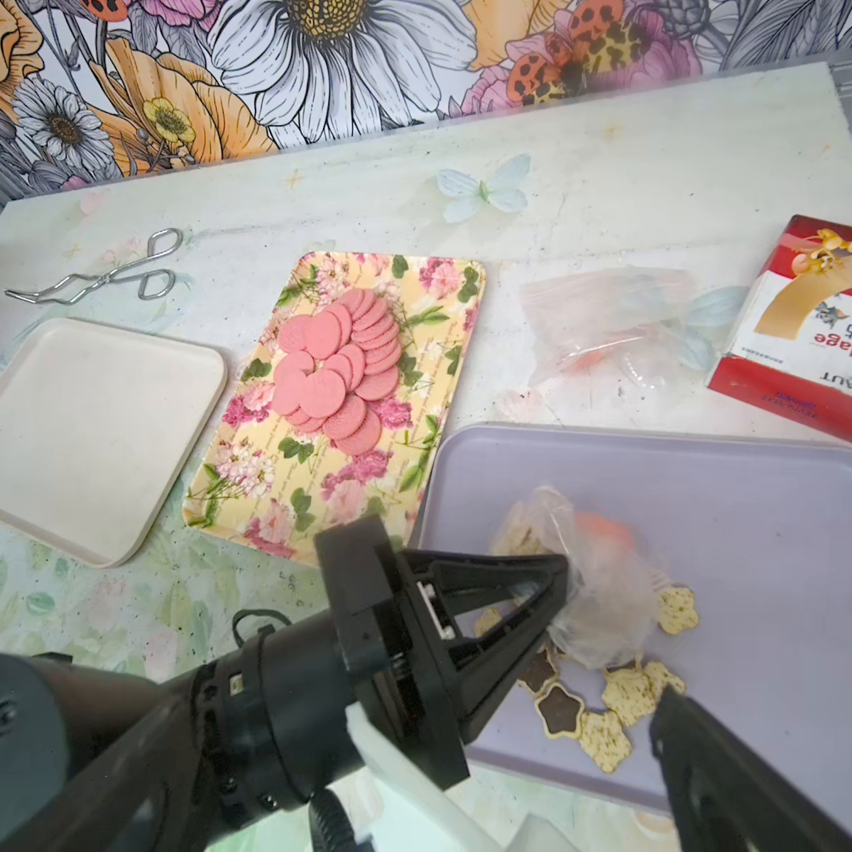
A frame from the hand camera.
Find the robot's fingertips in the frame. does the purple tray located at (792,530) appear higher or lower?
Higher
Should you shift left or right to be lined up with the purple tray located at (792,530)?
Right
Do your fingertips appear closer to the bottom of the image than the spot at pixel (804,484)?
Yep
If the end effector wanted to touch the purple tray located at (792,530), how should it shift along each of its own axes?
238 mm to the right; 99 mm down; 198 mm forward
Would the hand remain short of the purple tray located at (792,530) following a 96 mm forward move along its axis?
Yep
